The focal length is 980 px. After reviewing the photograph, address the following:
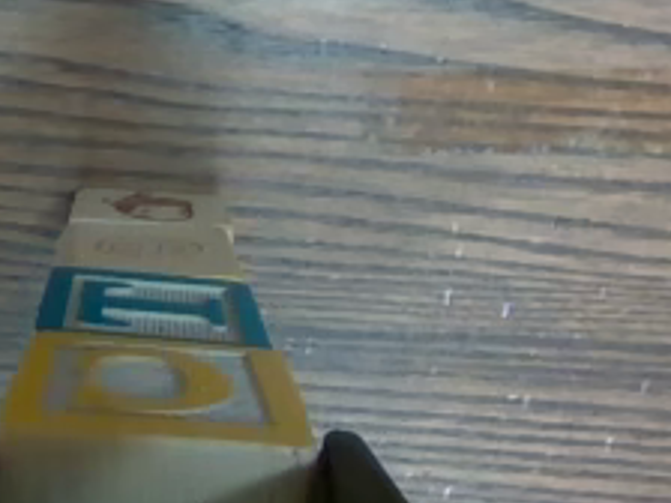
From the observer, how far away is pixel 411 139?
0.689ft

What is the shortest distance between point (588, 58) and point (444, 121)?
3.2cm

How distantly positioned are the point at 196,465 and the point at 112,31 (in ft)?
0.42

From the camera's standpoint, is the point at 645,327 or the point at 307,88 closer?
the point at 307,88

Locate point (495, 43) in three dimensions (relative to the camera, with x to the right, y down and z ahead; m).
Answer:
(0.032, -0.043, 0.208)

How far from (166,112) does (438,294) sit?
0.07 meters

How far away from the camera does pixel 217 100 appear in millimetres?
200

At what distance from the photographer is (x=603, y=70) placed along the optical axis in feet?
0.70

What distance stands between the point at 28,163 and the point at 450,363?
0.331 ft

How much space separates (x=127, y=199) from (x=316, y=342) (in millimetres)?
53

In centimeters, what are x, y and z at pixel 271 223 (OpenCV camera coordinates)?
(-1.4, -0.6, 20.9)

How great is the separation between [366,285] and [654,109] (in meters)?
0.07

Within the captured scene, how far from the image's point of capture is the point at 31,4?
18.7cm

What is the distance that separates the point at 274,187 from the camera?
0.21 metres

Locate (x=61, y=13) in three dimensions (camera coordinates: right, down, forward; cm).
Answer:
(-5.5, -4.8, 18.9)

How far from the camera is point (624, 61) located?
21.4 centimetres

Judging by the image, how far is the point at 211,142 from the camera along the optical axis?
202mm

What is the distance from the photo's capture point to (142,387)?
0.308 feet

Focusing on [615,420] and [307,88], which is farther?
[615,420]

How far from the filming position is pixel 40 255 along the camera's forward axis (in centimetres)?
20.1
